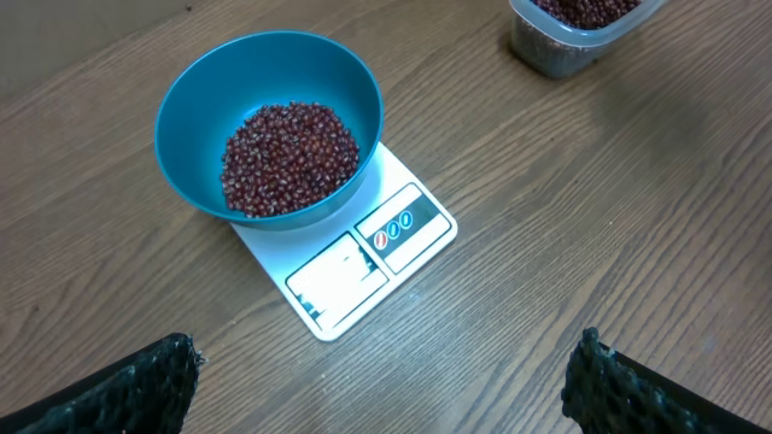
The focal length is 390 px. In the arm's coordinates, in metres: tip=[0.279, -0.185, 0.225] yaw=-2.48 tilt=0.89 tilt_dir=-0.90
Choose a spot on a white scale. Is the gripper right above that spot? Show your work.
White scale: at (335, 263)
Going straight down, the gripper lands at: (389, 385)
Offset right in the image ≈ -0.045 m
Offset up in the image ≈ 0.093 m
Image right, in the arm's axes = (cos(yaw), sin(yaw)) = (cos(-2.48), sin(-2.48)) = (-0.789, -0.614)
Image up, in the arm's axes = (-sin(yaw), cos(yaw)) = (0.614, -0.789)
Move = offset right × image right + offset up × image up = -0.045 × (-0.789, -0.614) + 0.093 × (0.614, -0.789) = (0.093, -0.046) m
Goal = tip + move = (0.279, -0.185) + (0.093, -0.046) = (0.372, -0.231) m
Length of the move = √(0.093² + (-0.046)²) = 0.104 m
Lined up (within 0.02 m)? 0.104 ≥ 0.02, so no
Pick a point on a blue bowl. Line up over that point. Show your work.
Blue bowl: at (282, 66)
Going straight down, the gripper lands at: (389, 385)
Offset right in the image ≈ -0.094 m
Offset up in the image ≈ 0.253 m
Image right, in the arm's axes = (cos(yaw), sin(yaw)) = (cos(-2.48), sin(-2.48)) = (-0.789, -0.614)
Image up, in the arm's axes = (-sin(yaw), cos(yaw)) = (0.614, -0.789)
Move = offset right × image right + offset up × image up = -0.094 × (-0.789, -0.614) + 0.253 × (0.614, -0.789) = (0.230, -0.142) m
Goal = tip + move = (0.279, -0.185) + (0.230, -0.142) = (0.509, -0.327) m
Length of the move = √(0.230² + (-0.142)²) = 0.270 m
Already lined up (within 0.02 m)? 0.270 ≥ 0.02, so no
